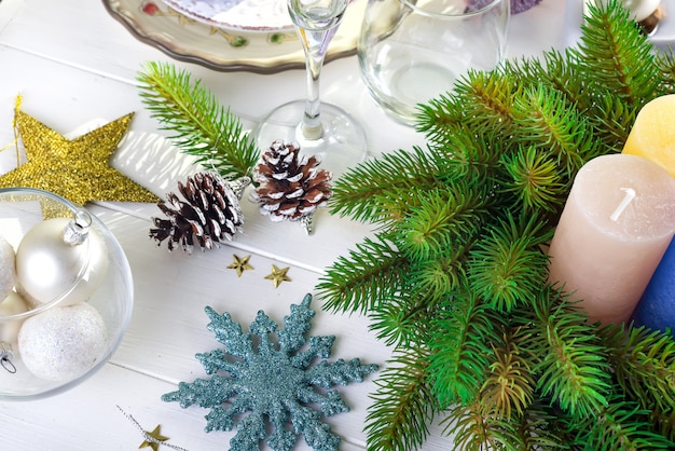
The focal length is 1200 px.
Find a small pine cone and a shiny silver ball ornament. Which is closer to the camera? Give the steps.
Small pine cone: pixel (200, 214), depth ~ 71.4 cm
Shiny silver ball ornament: pixel (60, 261), depth ~ 64.7 cm
Comparison: 64.7 < 71.4
Closer: shiny silver ball ornament
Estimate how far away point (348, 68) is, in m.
0.826
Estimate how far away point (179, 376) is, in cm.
68.7
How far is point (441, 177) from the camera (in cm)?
63.8
